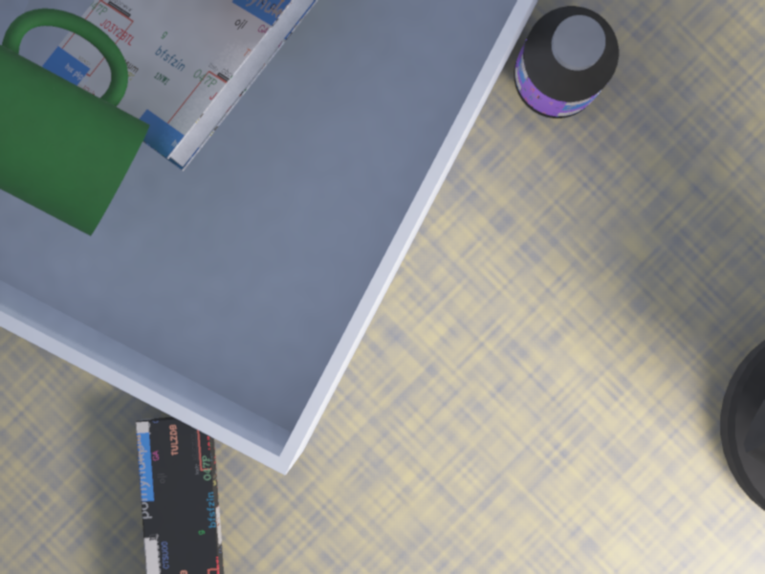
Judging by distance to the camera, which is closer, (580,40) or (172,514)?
(580,40)

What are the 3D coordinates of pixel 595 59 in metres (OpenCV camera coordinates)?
(0.123, -0.131, 1.070)

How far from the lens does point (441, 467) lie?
1.202 m

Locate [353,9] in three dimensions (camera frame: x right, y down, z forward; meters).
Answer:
(-0.019, -0.181, 1.207)

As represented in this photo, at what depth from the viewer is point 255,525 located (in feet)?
3.939

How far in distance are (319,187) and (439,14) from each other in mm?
136

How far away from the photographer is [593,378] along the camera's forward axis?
1203mm

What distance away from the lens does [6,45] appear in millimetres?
1029

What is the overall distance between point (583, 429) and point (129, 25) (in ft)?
1.267

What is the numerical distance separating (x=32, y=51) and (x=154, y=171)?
11.1 cm

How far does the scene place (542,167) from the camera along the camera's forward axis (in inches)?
47.52

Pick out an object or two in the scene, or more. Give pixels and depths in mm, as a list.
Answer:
- mug (63, 127): 1002 mm

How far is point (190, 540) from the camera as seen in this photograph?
1166 mm

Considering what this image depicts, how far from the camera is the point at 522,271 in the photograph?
3.954 feet

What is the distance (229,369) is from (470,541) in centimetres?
19.2

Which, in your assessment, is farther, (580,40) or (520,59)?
(520,59)

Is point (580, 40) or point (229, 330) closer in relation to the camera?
point (580, 40)

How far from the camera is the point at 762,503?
46.01 inches
